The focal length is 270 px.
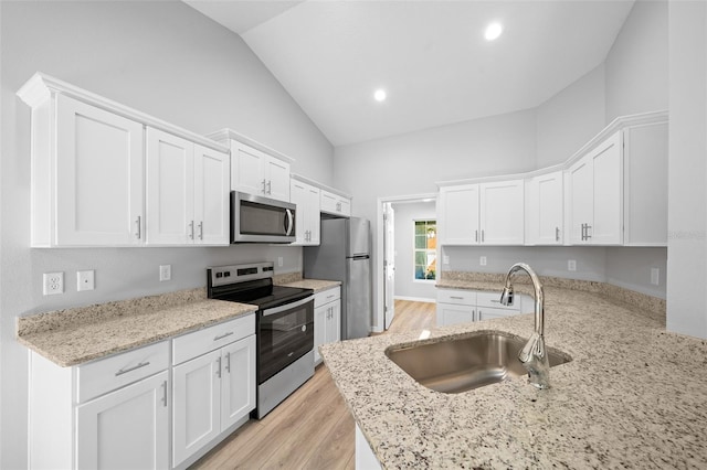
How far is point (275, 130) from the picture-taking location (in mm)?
3326

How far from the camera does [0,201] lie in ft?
4.57

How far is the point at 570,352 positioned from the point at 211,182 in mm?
2400

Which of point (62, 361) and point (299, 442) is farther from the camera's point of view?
point (299, 442)

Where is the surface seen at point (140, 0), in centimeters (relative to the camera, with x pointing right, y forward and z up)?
(-158, 199, 175)

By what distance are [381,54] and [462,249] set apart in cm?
263

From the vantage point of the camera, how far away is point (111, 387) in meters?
1.29

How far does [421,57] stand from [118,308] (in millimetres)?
3524

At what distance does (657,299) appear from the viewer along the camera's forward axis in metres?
1.91

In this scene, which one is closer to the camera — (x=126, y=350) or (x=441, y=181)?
(x=126, y=350)

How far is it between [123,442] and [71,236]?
1.08 meters

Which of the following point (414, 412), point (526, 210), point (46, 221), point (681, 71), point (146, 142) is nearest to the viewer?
point (414, 412)

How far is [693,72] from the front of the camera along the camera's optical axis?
1087 millimetres

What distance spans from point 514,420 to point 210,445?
79.1 inches

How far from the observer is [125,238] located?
1572mm

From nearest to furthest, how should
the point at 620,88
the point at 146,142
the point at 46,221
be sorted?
the point at 46,221 < the point at 146,142 < the point at 620,88

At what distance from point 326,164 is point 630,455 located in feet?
14.3

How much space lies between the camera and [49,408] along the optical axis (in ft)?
4.37

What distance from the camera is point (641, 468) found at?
52cm

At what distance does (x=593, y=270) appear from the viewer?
2908mm

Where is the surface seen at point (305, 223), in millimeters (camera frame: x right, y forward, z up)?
(-591, 3289, 143)

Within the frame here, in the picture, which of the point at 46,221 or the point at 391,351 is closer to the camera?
the point at 391,351

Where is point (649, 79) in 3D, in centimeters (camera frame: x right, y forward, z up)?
(224, 203, 118)
